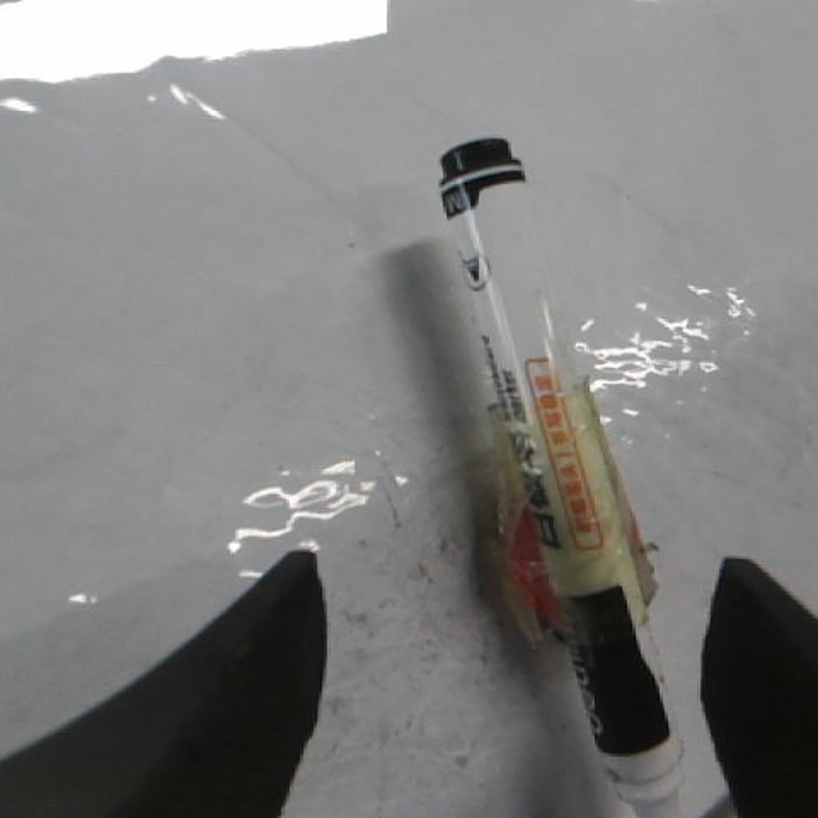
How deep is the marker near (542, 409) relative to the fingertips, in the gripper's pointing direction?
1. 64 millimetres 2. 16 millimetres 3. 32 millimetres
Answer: 3.
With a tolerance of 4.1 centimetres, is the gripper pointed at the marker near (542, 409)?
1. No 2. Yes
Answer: 2.
